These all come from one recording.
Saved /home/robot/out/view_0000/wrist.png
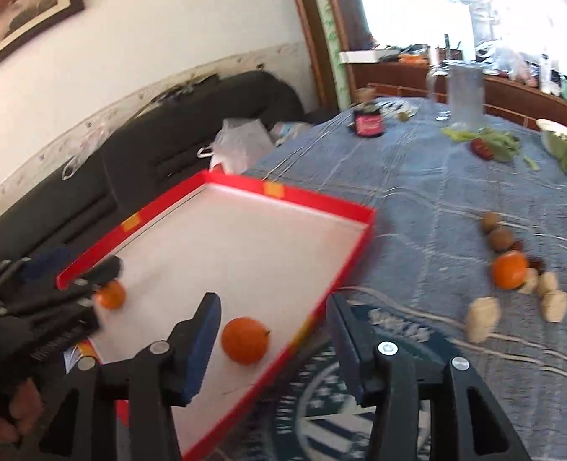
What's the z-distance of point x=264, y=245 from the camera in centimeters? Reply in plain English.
The distance from the camera to point x=264, y=245 is 25.4 cm.
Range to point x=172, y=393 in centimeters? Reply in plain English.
From the viewpoint of this photo, point x=172, y=393 is 5.9 cm away.
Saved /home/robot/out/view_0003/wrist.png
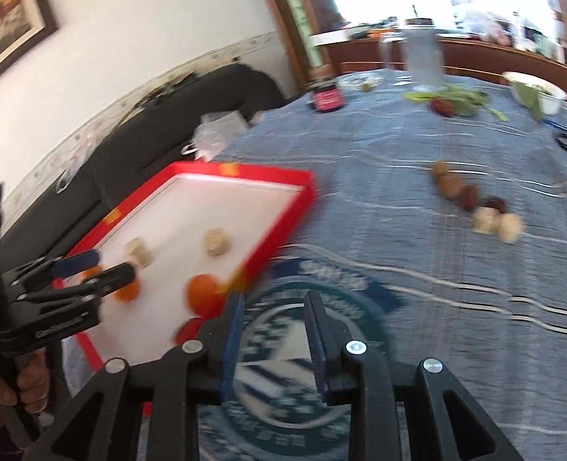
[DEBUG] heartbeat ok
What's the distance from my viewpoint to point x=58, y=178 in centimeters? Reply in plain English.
Point x=58, y=178 has a depth from the camera of 80.5 cm.
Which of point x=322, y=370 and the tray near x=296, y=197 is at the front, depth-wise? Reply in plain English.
Of the tray near x=296, y=197 and point x=322, y=370, the one nearer the lens is point x=322, y=370.
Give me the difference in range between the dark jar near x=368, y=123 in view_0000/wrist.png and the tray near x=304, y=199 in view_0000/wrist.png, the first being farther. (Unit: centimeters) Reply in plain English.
Taking the tray near x=304, y=199 in view_0000/wrist.png as the reference, the dark jar near x=368, y=123 in view_0000/wrist.png is farther away by 14.0 cm.
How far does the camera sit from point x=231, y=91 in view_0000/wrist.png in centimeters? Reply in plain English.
From the lens, point x=231, y=91 in view_0000/wrist.png is about 108.3 cm away.
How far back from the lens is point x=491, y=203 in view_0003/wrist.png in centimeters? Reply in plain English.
Along the camera's viewing axis, point x=491, y=203 in view_0003/wrist.png is 16.4 cm out.
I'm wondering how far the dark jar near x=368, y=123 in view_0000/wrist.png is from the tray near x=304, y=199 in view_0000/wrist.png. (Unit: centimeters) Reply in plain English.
The straight-line distance between the tray near x=304, y=199 in view_0000/wrist.png and the dark jar near x=368, y=123 in view_0000/wrist.png is 24.8 cm.
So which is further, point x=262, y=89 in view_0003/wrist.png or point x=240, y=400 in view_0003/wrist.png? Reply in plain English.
Of point x=262, y=89 in view_0003/wrist.png and point x=240, y=400 in view_0003/wrist.png, the more remote from the camera is point x=262, y=89 in view_0003/wrist.png.
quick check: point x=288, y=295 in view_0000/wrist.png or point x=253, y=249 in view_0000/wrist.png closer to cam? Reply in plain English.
Looking at point x=288, y=295 in view_0000/wrist.png and point x=253, y=249 in view_0000/wrist.png, what sits nearer the lens is point x=288, y=295 in view_0000/wrist.png.
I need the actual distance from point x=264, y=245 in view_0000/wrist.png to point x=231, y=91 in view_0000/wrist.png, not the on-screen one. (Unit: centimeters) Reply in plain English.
From point x=264, y=245 in view_0000/wrist.png to point x=231, y=91 in view_0000/wrist.png it is 109.2 cm.
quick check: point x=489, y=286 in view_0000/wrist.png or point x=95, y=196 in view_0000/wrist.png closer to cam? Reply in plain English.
In the comparison between point x=489, y=286 in view_0000/wrist.png and point x=95, y=196 in view_0000/wrist.png, the closer to the camera is point x=489, y=286 in view_0000/wrist.png.
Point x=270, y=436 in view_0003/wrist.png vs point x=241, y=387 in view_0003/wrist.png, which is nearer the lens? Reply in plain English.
From the camera's viewpoint, the closer of point x=270, y=436 in view_0003/wrist.png and point x=241, y=387 in view_0003/wrist.png is point x=270, y=436 in view_0003/wrist.png.
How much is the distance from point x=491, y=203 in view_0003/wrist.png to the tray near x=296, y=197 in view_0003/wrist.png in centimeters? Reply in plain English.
A straight line from point x=491, y=203 in view_0003/wrist.png to the tray near x=296, y=197 in view_0003/wrist.png would be 17.5 cm long.
